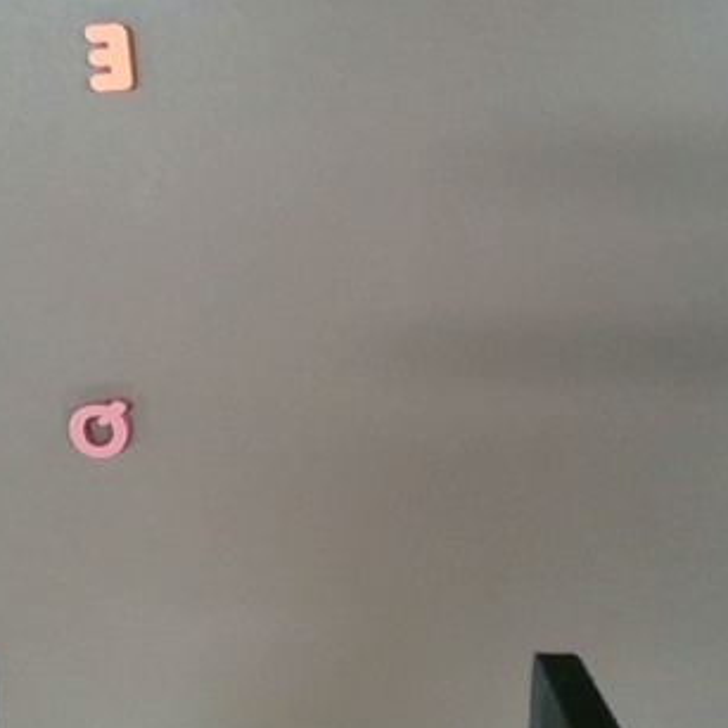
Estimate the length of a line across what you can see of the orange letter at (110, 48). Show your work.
Actual span ≈ 3.2 cm
Opposite edges: (108, 25), (114, 91)
Span in the image = √((114 − 108)² + (91 − 25)²) = 66 px
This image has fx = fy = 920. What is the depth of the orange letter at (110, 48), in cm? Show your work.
Depth = focal length × actual span / span in the image = 920 × 3.2 / 66 = 44.6 cm
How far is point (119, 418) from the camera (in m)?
0.51
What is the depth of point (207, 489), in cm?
53.1
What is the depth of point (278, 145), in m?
0.47
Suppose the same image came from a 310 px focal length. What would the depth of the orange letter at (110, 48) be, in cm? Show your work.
Depth = focal length × actual span / span in the image = 310 × 3.2 / 66 = 15.0 cm
